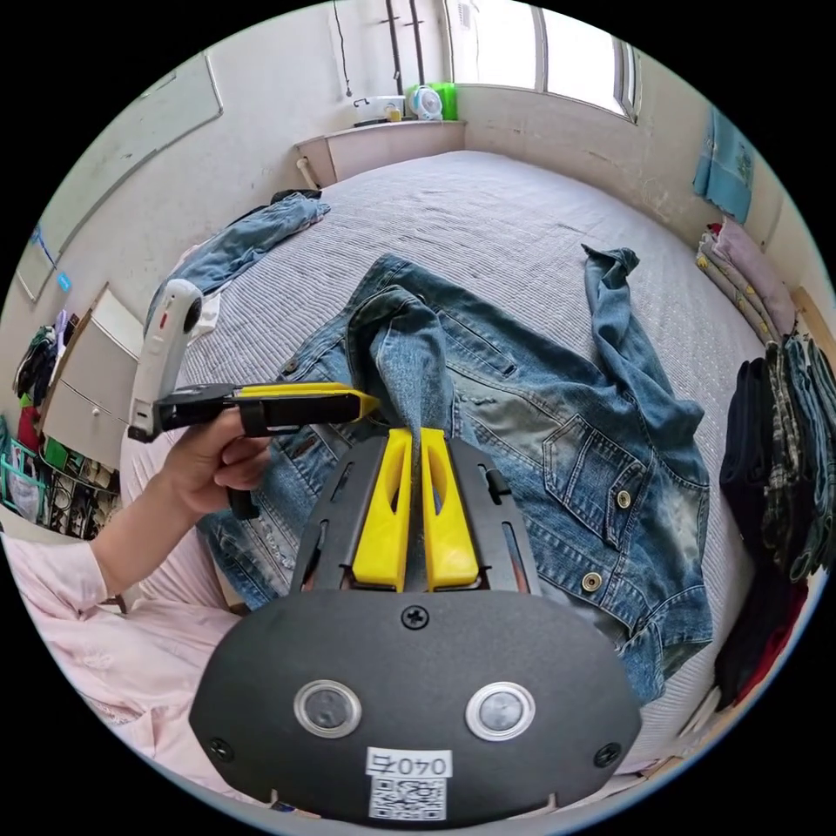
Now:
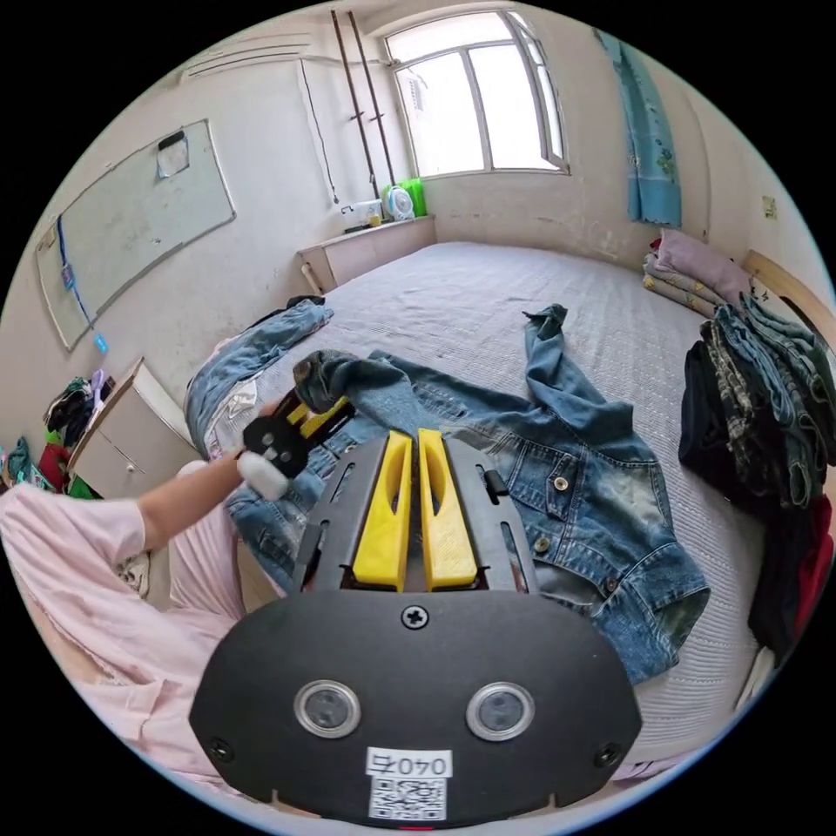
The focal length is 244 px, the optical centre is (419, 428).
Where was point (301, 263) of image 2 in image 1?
[297, 157]
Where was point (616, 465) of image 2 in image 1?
[674, 481]
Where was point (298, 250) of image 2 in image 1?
[294, 143]
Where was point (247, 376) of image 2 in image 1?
[212, 289]
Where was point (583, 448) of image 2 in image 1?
[652, 453]
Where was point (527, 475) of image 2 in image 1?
[588, 480]
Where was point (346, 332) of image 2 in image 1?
[344, 230]
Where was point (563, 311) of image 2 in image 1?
[635, 260]
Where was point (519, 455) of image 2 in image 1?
[582, 448]
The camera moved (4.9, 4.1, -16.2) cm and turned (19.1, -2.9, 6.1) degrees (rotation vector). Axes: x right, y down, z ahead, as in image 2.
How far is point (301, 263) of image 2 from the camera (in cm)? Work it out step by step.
In image 1: (297, 157)
Lens distortion: too large to triangulate
Depth by eye ≈ 144.6 cm
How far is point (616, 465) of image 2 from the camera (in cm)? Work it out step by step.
In image 1: (674, 481)
Lens distortion: too large to triangulate
Depth by eye ≈ 34.4 cm
